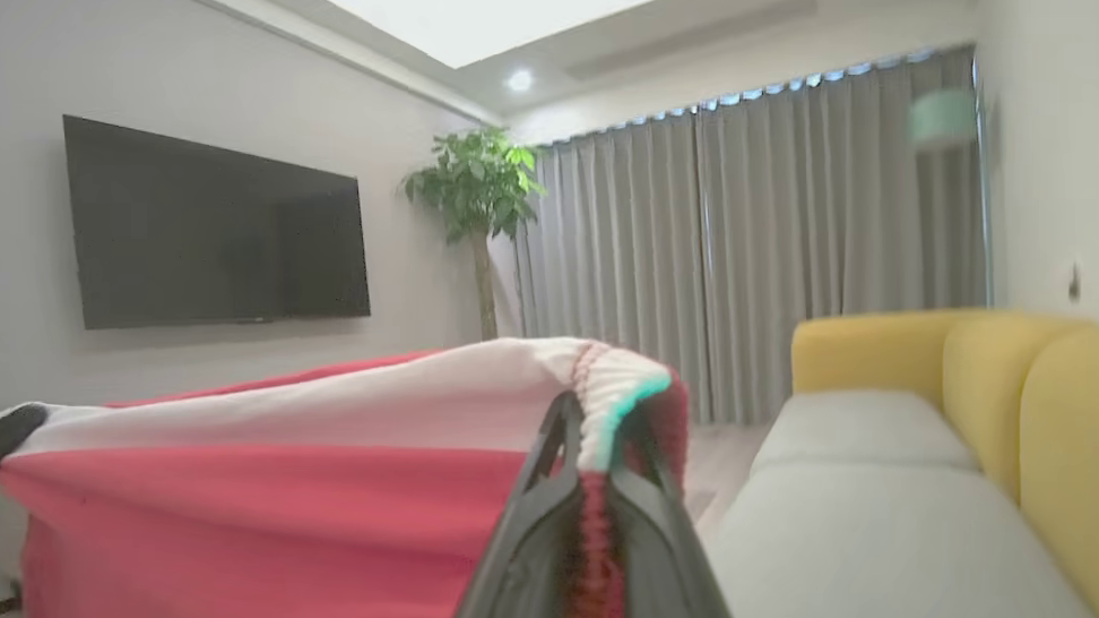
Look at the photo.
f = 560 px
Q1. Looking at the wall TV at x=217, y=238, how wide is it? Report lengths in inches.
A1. 28.5 inches or so.

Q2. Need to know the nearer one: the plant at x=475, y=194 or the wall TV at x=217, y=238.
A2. The wall TV, it seems.

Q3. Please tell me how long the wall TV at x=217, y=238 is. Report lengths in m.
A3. I'd put the wall TV at x=217, y=238 at 1.198 metres.

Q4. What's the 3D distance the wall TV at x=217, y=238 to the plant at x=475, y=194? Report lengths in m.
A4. Just about 1.418 metres.

